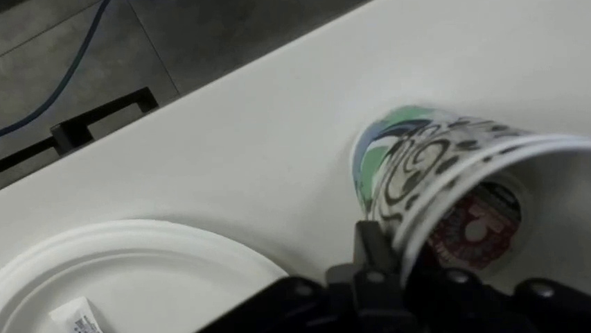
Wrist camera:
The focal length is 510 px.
- lens-to-red lid seen at 477,223 distance: 0.229 m
- point 92,28 behind point 113,207 (depth): 0.846 m
- camera depth of the salt packet seen at 82,328: 0.298 m
- distance camera to point 15,82: 1.159 m
- camera distance difference point 3,154 vs point 431,162: 1.024 m
- nearer item, point 384,186 vs point 50,19: Point 384,186
